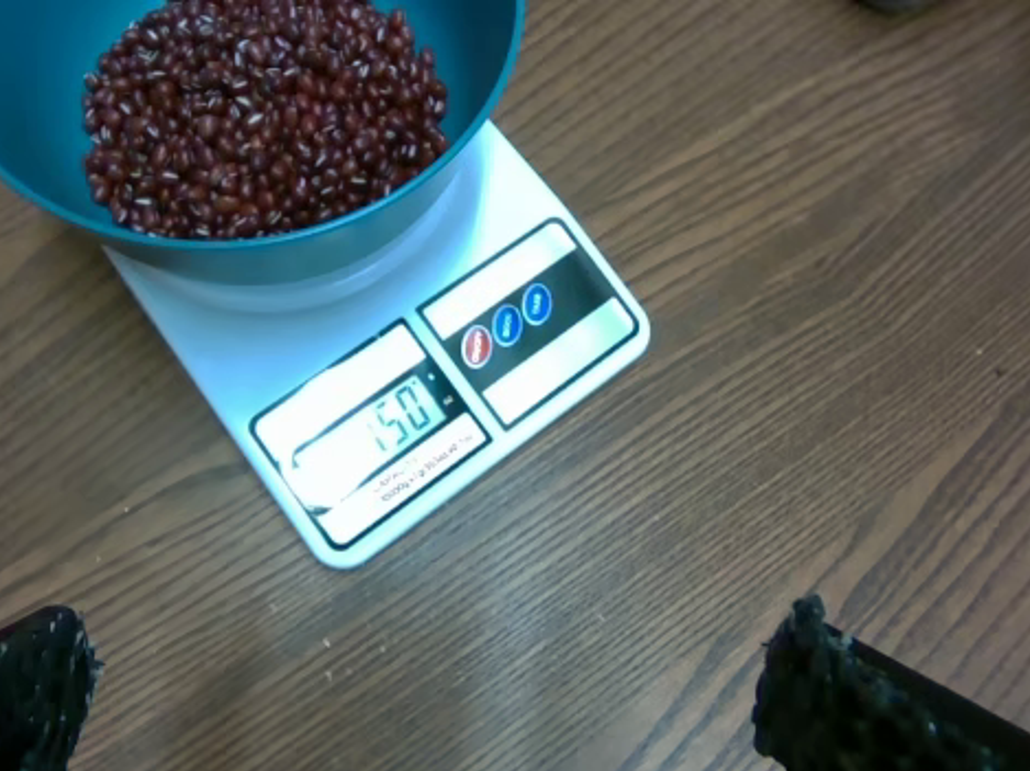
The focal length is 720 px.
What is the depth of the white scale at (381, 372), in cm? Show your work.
Actual size ≈ 15.0 cm
Opposite edges: (221, 417), (550, 190)
Size in the image = √((550 - 221)² + (417 - 190)²) = 400 px
Depth = focal length · actual size / size in the image = 720 · 15.0 / 400 = 27.0 cm
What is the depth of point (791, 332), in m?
0.290
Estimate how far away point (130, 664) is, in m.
0.243
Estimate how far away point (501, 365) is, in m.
0.262
